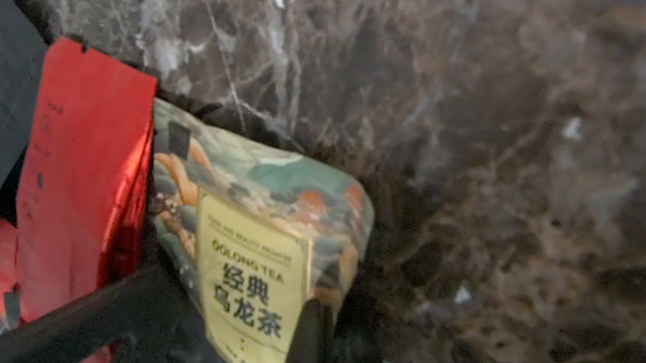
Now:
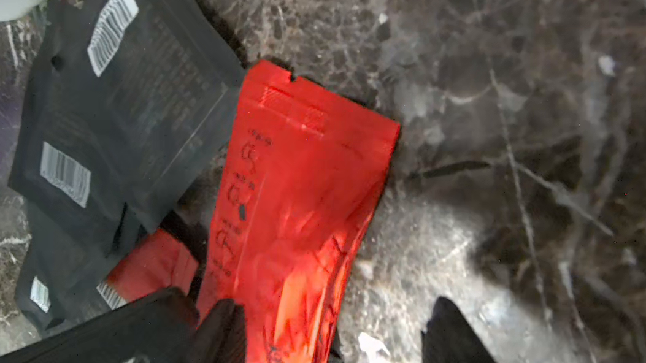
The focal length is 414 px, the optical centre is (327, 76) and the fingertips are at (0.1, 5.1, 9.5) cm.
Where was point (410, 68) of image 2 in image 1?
[161, 25]
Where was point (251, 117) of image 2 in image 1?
[48, 90]
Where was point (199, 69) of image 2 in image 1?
[10, 50]
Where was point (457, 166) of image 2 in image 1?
[203, 110]
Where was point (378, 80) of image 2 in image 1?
[142, 40]
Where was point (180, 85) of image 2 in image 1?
out of view
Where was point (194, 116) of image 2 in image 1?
[7, 96]
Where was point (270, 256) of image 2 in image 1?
[63, 220]
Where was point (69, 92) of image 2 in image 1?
out of view
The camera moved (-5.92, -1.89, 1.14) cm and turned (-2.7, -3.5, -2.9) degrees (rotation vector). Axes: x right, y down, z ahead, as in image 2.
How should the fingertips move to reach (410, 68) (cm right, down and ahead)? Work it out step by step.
Match in image 1: (161, 25)
Lens distortion: small
Corrected for the turn = (161, 25) rotated by (2.7, 3.5, 2.9) degrees = (192, -1)
Shift in x = 192 - 410 = -218 px
Pixels from centre = 192 - 327 = -135 px
Depth = (focal length * move right - pixels from centre * move ahead) / shift = (414 * (-5.92) - (-135) * 1.14) / (-218) = (-2450.88 - (-153.9)) / (-218) = -2296.98 / (-218) = 10.5 cm
Right of the camera = (x - centre x) * depth / focal length = (410 - 327) * 10.5 / 414 = 2.1 cm
Down from the camera = (y - centre y) * depth / focal length = (68 - 76) * 10.5 / 414 = -0.2 cm
From the fingertips = (right, down, depth) - fingertips = (2.1, -0.2, 10.5) - (0.1, 5.1, 9.5) = (2.0, -5.3, 1.0) cm
Between the fingers? no
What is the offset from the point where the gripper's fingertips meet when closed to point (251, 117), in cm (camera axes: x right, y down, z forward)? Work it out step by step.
Match in image 1: (48, 90)
Lens distortion: small
Corrected for the turn = (48, 90) rotated by (2.7, 3.5, 2.9) degrees = (83, 57)
Shift in x = 83 - 251 = -168 px
Pixels from centre = 83 - 327 = -244 px
Depth = (focal length * move right - pixels from centre * move ahead) / shift = (414 * (-5.92) - (-244) * 1.14) / (-168) = (-2450.88 - (-278.16)) / (-168) = -2172.72 / (-168) = 12.9 cm
Right of the camera = (x - centre x) * depth / focal length = (251 - 327) * 12.9 / 414 = -2.4 cm
Down from the camera = (y - centre y) * depth / focal length = (117 - 76) * 12.9 / 414 = 1.3 cm
From the fingertips = (right, down, depth) - fingertips = (-2.4, 1.3, 12.9) - (0.1, 5.1, 9.5) = (-2.5, -3.8, 3.4) cm
Between the fingers? no
